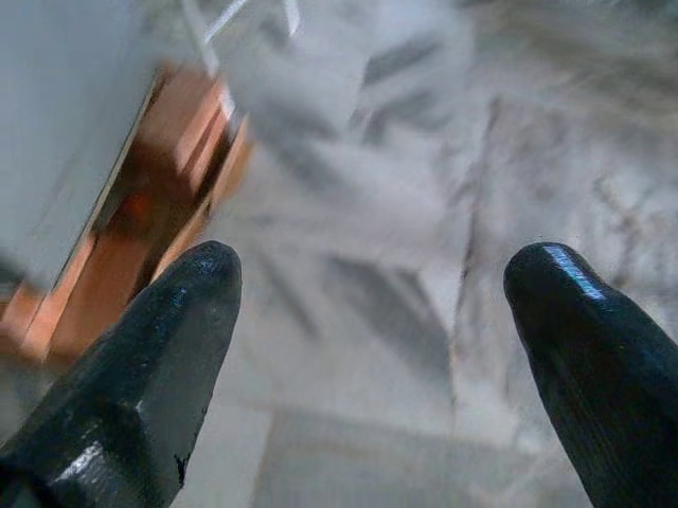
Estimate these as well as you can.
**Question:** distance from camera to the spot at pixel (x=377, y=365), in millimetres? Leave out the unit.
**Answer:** 816

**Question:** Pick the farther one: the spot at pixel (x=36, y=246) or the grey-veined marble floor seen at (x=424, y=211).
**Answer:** grey-veined marble floor seen at (x=424, y=211)

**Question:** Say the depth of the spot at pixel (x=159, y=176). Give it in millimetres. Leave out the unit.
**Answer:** 832

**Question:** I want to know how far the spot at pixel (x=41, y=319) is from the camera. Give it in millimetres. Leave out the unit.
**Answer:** 652

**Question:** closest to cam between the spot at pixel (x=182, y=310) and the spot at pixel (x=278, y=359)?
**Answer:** spot at pixel (x=182, y=310)

